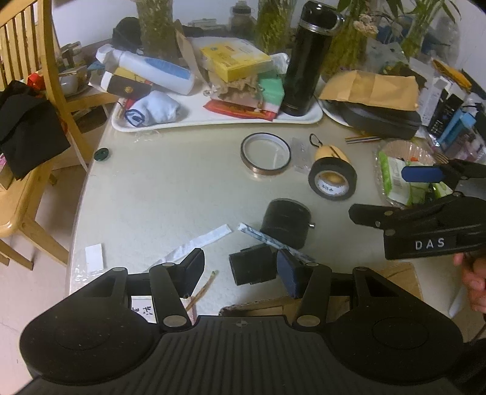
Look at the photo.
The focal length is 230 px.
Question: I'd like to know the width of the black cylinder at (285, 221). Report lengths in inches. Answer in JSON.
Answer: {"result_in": 2.2}

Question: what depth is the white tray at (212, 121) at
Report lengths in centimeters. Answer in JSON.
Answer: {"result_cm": 38.3}

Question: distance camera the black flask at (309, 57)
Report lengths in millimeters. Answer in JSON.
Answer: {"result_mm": 324}

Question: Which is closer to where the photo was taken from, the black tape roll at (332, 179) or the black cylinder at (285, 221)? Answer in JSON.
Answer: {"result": "black cylinder"}

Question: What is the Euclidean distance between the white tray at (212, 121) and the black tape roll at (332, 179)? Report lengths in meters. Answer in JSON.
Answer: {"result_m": 0.228}

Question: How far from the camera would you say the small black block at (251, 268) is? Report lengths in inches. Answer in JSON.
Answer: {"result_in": 9.3}

